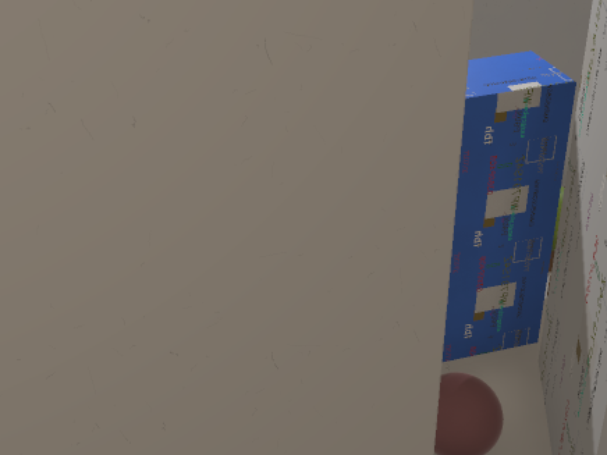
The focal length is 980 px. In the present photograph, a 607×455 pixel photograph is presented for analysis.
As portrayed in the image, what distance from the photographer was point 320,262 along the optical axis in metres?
0.413

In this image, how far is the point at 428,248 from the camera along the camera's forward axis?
44.1 centimetres

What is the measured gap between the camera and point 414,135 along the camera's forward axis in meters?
0.404

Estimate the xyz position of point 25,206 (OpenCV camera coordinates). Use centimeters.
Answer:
(-9.6, -0.7, 33.2)

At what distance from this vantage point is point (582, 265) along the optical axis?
593 mm

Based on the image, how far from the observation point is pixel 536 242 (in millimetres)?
712

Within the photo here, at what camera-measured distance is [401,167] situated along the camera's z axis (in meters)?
0.410

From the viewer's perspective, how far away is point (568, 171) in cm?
65.3

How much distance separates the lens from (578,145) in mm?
623

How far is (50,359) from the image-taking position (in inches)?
14.54
